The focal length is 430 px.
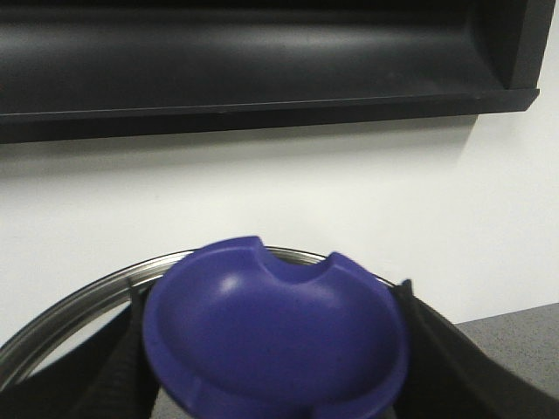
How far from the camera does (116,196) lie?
1.363 feet

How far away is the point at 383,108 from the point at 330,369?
0.333m

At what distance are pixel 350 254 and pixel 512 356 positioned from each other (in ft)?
0.794

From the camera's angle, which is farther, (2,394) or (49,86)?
(49,86)

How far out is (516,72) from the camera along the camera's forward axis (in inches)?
16.68

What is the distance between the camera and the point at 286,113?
0.368 meters

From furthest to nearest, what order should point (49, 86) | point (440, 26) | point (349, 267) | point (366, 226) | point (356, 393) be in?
point (366, 226) > point (440, 26) > point (49, 86) > point (349, 267) > point (356, 393)

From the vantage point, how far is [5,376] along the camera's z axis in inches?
6.33

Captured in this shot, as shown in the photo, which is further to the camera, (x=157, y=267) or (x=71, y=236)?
(x=71, y=236)

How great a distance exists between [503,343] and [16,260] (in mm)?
572

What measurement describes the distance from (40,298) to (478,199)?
1.665 ft

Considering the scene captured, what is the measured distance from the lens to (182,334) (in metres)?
0.098

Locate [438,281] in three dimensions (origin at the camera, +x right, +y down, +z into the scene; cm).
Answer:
(20.9, 11.7, 56.9)

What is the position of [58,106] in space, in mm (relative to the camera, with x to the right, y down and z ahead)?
(-166, -65, 326)

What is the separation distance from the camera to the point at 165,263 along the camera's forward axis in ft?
0.660

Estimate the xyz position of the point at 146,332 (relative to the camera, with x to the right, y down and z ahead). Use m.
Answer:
(-0.027, 0.029, 0.089)

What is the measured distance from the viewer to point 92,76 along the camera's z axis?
338mm

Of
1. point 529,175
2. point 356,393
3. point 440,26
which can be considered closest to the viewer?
point 356,393

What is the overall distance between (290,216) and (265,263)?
0.364 metres

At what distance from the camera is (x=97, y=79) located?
339 mm

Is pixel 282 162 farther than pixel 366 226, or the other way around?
pixel 366 226

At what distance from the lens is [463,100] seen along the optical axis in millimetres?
419

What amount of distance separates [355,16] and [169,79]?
0.188 metres
